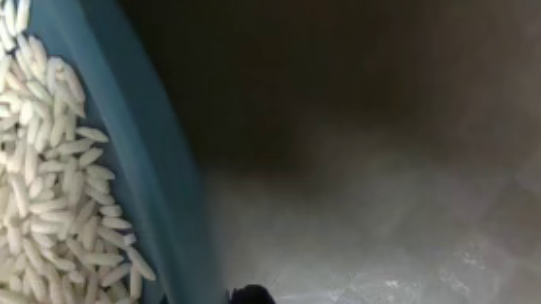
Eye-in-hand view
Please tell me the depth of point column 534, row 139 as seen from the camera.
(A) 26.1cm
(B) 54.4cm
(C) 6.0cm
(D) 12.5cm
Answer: (D) 12.5cm
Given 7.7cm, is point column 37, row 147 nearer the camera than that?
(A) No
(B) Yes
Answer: (A) No
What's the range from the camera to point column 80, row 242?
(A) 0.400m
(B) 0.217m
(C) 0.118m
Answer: (C) 0.118m
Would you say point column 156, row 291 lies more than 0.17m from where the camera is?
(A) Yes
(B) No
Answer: (B) No
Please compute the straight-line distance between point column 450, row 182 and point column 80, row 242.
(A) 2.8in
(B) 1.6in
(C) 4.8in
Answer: (A) 2.8in
